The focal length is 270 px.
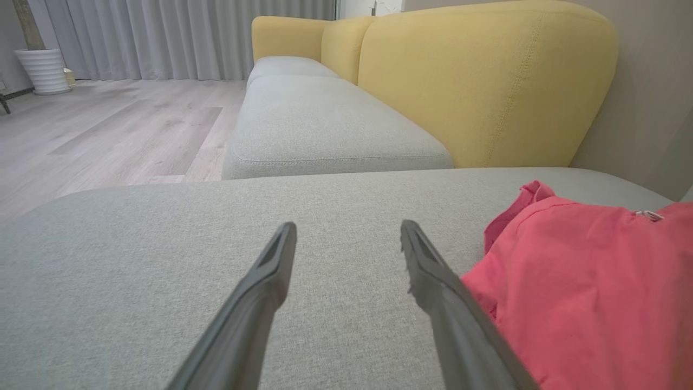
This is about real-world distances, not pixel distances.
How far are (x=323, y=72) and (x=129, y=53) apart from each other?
2.71m

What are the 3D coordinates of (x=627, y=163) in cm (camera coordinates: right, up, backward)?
(68.0, 10.5, -60.7)

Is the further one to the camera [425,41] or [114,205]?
[425,41]

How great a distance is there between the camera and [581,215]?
0.20 meters

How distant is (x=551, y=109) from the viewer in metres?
0.58

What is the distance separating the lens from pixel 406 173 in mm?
456

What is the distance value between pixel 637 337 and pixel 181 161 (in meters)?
1.51

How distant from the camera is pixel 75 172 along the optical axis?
1111mm

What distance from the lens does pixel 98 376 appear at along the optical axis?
15.8cm

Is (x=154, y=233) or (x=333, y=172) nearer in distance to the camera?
(x=154, y=233)

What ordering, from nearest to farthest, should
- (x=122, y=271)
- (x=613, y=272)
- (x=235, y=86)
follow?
(x=613, y=272) → (x=122, y=271) → (x=235, y=86)

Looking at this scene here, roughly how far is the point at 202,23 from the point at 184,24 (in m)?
0.20

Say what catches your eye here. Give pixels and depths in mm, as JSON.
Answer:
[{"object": "yellow backrest", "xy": [486, 80], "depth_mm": 607}, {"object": "wooden floor", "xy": [108, 125], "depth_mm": 1641}]

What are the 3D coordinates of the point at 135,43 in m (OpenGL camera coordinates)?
(-2.377, 1.842, -2.841)

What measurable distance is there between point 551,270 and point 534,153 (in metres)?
0.61

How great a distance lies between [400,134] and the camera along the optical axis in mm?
680

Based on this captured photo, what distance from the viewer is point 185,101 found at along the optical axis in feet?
7.43

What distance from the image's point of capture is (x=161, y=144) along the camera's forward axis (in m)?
1.43
